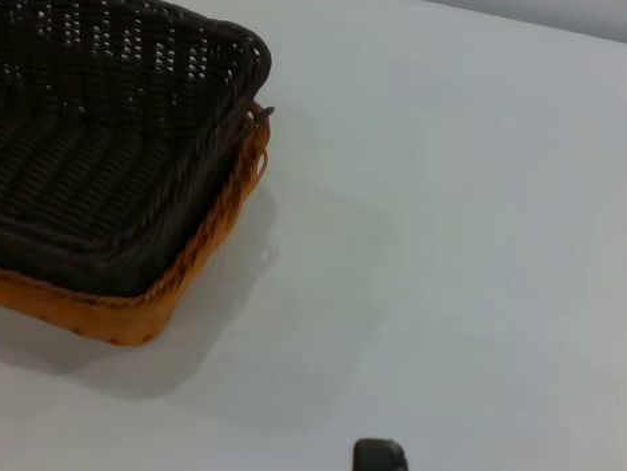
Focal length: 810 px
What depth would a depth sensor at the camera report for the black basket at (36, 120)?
It's roughly 63 centimetres from the lens.

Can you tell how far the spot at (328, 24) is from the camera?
I'd say 73 centimetres.

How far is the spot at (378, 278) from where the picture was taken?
Approximately 57 centimetres.

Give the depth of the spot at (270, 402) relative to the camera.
The spot at (270, 402) sits about 51 centimetres away.

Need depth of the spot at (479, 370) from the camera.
53 centimetres, roughly.

